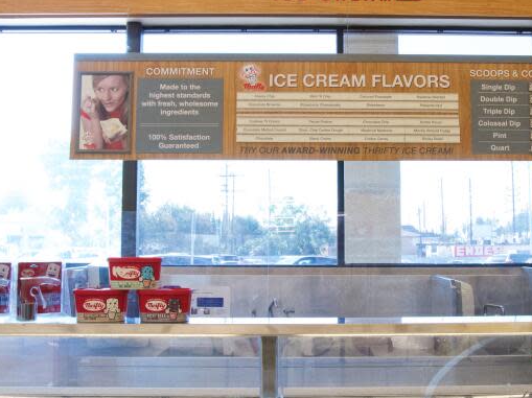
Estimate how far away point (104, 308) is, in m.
2.22
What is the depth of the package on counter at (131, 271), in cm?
230.9
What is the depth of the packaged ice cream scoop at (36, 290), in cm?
243.9
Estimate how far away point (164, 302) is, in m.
2.24
